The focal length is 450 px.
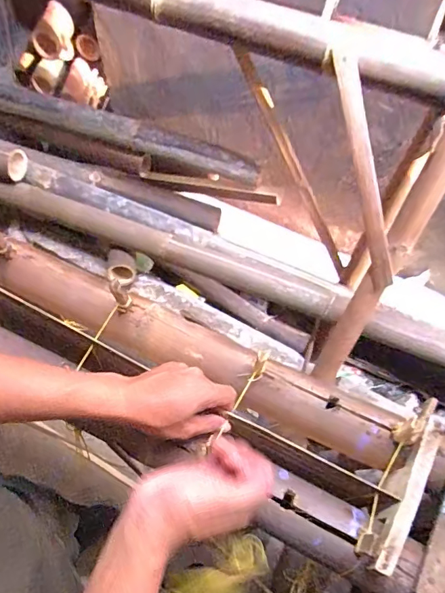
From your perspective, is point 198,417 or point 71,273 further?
point 71,273

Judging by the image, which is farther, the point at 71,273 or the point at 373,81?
the point at 373,81

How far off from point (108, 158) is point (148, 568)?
4.190ft

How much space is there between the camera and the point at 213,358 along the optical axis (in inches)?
22.39

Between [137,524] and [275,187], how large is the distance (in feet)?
3.771

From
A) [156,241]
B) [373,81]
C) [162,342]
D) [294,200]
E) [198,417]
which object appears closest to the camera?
[198,417]

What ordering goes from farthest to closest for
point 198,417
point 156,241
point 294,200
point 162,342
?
1. point 294,200
2. point 156,241
3. point 162,342
4. point 198,417

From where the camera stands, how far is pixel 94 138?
1386 mm

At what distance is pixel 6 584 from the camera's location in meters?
0.306

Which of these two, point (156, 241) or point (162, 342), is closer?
point (162, 342)

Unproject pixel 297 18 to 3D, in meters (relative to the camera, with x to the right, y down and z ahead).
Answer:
(0.109, -0.427, 0.884)

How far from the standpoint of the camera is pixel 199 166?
1337mm

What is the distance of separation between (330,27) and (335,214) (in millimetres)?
674

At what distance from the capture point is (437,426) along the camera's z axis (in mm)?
514

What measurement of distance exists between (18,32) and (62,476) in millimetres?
2031

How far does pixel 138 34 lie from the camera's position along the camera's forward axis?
4.630 feet

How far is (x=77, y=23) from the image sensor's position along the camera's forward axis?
4.786ft

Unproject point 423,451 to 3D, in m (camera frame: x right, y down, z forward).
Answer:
(0.217, 0.176, 0.494)

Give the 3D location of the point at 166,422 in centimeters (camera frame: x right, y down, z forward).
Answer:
(-5.9, 13.2, 44.0)

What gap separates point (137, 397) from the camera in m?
0.445

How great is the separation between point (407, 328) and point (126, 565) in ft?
3.120

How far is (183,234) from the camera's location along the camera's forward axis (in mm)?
1250

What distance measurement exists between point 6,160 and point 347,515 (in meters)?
1.213
